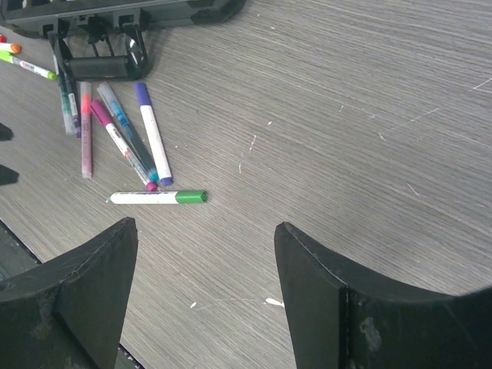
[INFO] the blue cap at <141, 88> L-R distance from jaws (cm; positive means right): -7.4
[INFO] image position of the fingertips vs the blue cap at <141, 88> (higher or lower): lower
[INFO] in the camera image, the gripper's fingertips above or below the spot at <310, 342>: above
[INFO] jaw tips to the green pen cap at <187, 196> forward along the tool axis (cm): 12.7
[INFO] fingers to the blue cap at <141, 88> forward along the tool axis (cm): 24.1
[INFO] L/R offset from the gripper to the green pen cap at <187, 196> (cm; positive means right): -2.1
